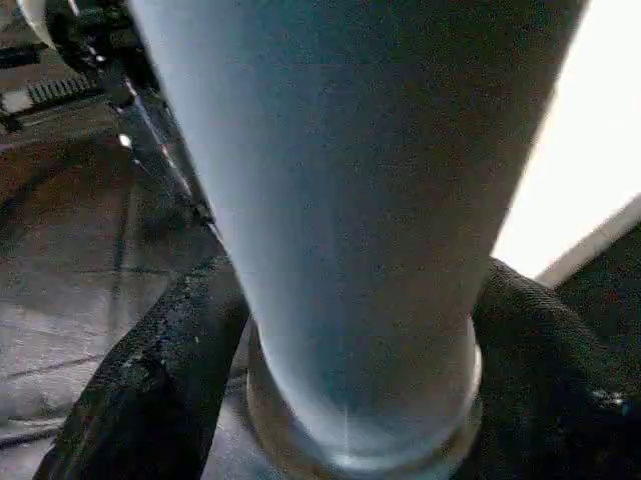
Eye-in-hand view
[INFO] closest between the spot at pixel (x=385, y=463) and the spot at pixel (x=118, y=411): spot at pixel (x=118, y=411)
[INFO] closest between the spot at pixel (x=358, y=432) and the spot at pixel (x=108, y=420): spot at pixel (x=108, y=420)
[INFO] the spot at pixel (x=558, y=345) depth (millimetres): 67
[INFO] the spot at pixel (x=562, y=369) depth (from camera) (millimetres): 64
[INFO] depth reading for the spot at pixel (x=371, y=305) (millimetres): 58
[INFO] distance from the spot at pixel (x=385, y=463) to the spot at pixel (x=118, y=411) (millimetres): 53
